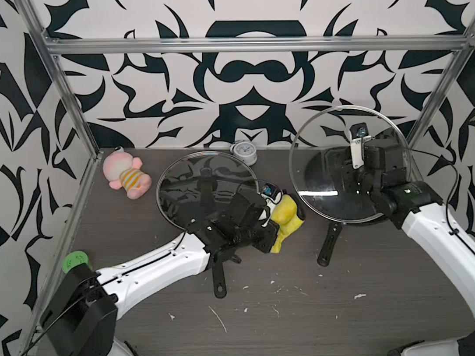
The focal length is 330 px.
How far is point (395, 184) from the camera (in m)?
0.609
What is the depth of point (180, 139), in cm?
124.8
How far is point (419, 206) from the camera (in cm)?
54.0
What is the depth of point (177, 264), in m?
0.525
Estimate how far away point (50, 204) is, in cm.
100.7
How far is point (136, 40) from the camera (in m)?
0.952
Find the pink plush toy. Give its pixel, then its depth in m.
(124, 170), 1.080 m
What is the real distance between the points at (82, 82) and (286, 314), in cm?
92.4
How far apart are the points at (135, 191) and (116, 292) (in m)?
0.638
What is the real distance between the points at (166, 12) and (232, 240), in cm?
65.0
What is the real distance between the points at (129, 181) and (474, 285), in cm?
91.4
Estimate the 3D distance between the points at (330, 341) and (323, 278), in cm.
16.5
